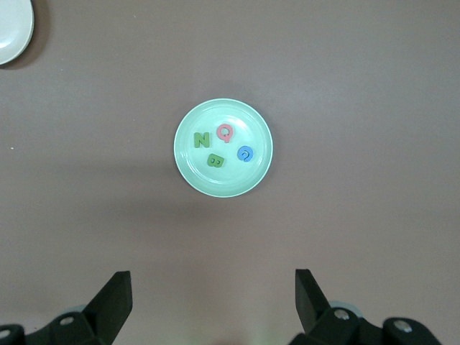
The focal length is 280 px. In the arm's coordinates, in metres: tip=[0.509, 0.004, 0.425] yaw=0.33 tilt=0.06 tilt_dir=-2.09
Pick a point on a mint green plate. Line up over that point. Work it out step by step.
Mint green plate: at (224, 162)
Spot straight below the gripper: (233, 170)
Error right in the image ≈ -0.018 m
Error up in the image ≈ 0.018 m
Image right, in the arm's axes = (cos(yaw), sin(yaw)) = (cos(0.33), sin(0.33)) = (0.946, 0.324)
Image up, in the arm's axes = (-sin(yaw), cos(yaw)) = (-0.324, 0.946)
Move = error right * image right + error up * image up = -0.018 * (0.946, 0.324) + 0.018 * (-0.324, 0.946) = (-0.023, 0.011) m
New position = tip + move = (0.509, 0.004) + (-0.023, 0.011) = (0.486, 0.015) m
Distance to move = sqrt((-0.023)^2 + 0.011^2) = 0.025 m
Lined up before moving (within 0.02 m)? 0.025 >= 0.02, so no
